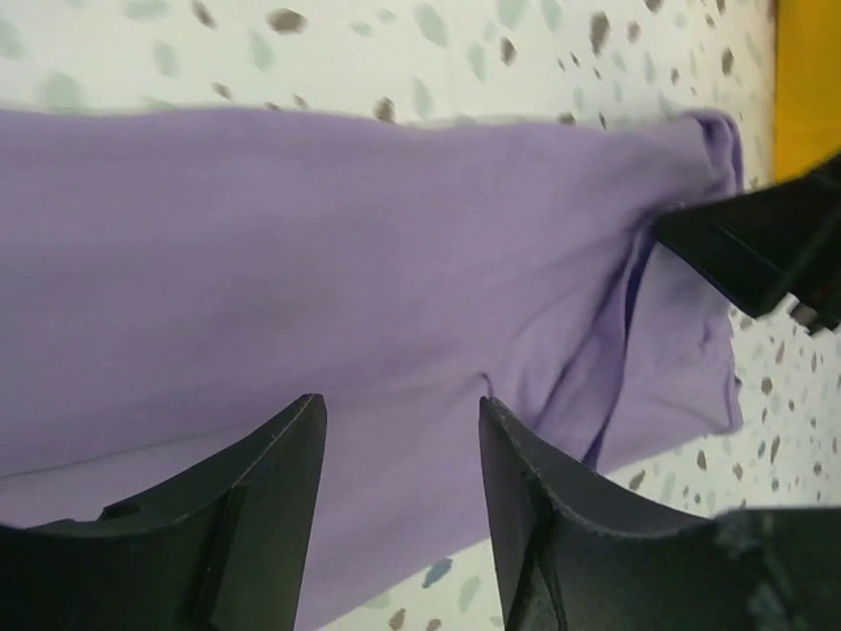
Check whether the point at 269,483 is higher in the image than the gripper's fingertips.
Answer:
No.
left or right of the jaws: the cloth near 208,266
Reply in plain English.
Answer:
Left, no doubt.
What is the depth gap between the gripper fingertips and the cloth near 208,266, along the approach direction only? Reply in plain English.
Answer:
Something like 64 mm.
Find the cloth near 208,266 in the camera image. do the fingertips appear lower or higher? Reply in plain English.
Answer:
The fingertips are lower in the camera image.
